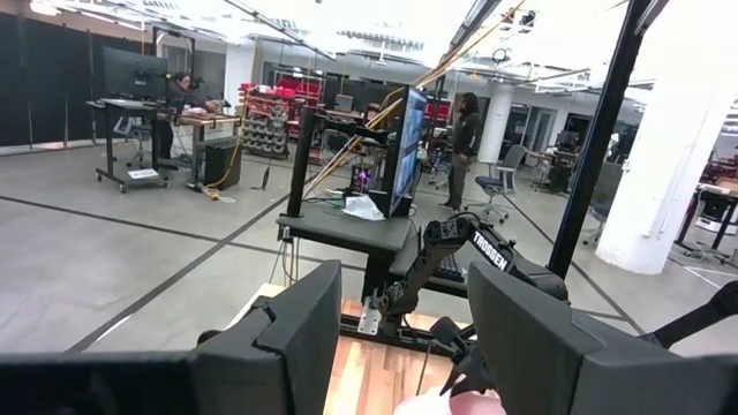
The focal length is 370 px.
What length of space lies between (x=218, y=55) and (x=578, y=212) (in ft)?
18.779

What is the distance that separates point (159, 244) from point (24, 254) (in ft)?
2.830

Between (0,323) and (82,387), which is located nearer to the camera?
(82,387)

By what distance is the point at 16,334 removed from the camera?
198.1 centimetres

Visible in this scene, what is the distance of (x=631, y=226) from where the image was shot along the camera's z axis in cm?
376.7

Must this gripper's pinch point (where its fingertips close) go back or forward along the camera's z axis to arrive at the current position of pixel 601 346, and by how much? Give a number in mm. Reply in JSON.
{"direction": "back", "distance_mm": 50}

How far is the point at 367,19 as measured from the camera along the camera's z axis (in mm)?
4976

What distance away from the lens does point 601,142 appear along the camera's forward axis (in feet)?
2.353

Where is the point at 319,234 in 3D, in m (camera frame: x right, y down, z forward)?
(-0.179, 0.082, 1.273)

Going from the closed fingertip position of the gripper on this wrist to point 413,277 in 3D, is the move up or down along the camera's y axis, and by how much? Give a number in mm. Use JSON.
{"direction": "down", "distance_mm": 133}

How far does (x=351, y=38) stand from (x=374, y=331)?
4.976m

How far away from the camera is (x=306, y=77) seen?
5389mm

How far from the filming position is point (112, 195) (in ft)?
13.199

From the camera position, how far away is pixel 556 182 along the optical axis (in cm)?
534.7

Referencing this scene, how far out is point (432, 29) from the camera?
4934 millimetres

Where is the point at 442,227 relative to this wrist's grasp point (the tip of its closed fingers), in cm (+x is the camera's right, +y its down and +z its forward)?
(13.0, 1.5, 64.2)

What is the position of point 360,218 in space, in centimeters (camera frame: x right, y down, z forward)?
(-4.7, 3.0, 143.7)

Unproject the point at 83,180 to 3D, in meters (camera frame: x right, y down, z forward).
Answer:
(-3.342, -0.348, 4.272)

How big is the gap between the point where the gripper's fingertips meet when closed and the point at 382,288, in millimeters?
1175

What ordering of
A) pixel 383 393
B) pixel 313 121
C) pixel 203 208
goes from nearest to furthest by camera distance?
pixel 383 393
pixel 313 121
pixel 203 208

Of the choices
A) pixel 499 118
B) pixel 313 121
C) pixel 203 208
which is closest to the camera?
pixel 313 121

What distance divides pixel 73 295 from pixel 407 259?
232.5cm

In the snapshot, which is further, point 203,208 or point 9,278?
point 203,208

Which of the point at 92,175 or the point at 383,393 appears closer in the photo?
the point at 383,393

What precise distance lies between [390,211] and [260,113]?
15.154 feet

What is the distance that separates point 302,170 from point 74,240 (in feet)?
9.173

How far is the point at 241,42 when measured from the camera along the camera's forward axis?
5.274 metres
